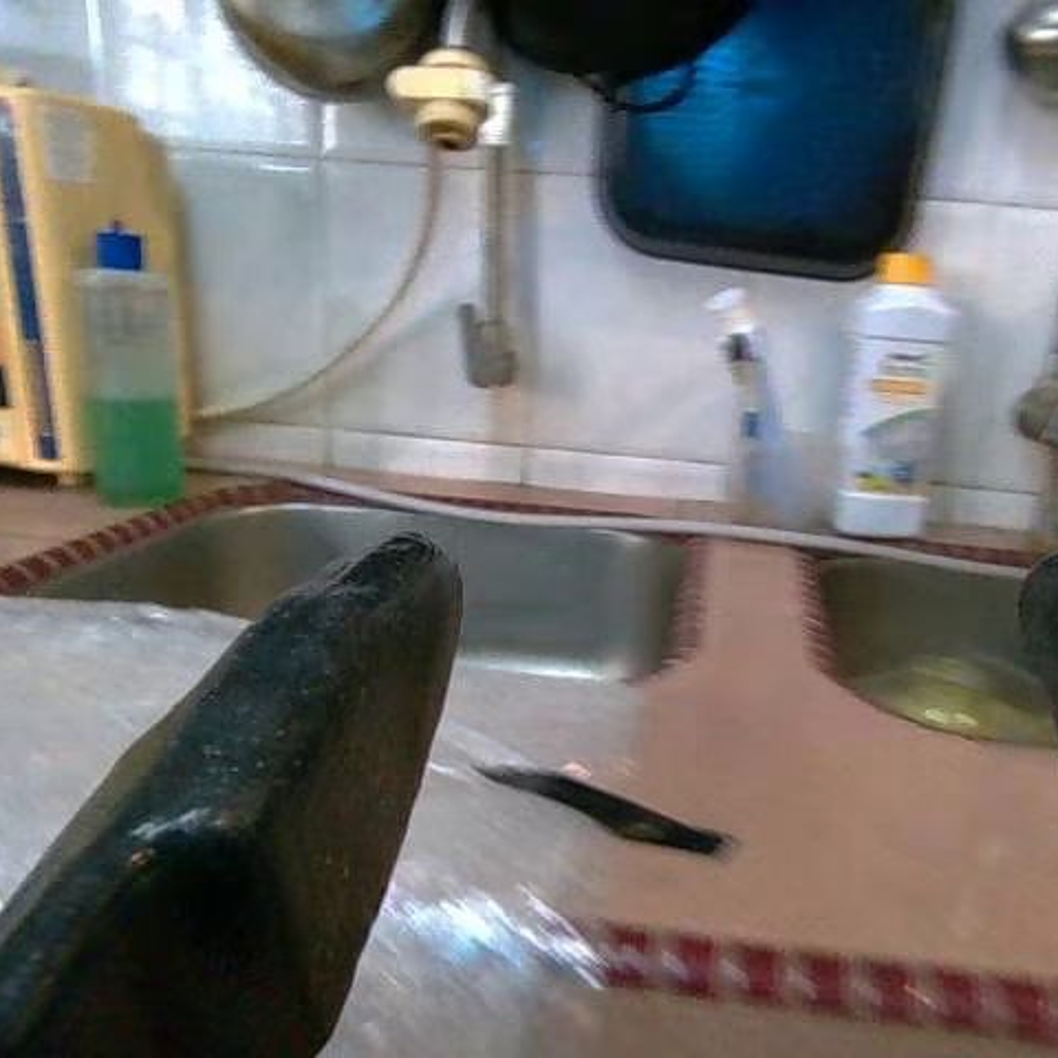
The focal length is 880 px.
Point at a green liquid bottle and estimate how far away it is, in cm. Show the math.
Pixel: (128, 351)
Edge pixels: (125, 232), (137, 505)
Size in pixels = sqrt((137 - 125)^2 + (505 - 232)^2) = 273 px
Physical size: about 19.6 cm
Distance from the camera = focal length * physical size / size in pixels = 880 * 19.6 / 273 = 63.2 cm
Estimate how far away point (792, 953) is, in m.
0.265
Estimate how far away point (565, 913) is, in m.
0.266
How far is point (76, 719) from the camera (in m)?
0.329
